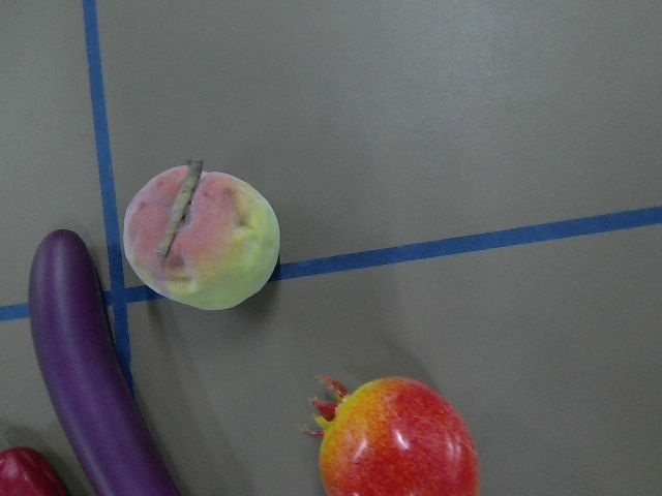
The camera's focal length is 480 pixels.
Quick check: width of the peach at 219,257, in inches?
3.4 inches.
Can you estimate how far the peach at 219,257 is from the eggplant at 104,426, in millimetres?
130 millimetres.
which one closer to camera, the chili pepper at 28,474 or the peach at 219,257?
The peach.
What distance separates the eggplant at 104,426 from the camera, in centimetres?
27.7 centimetres.
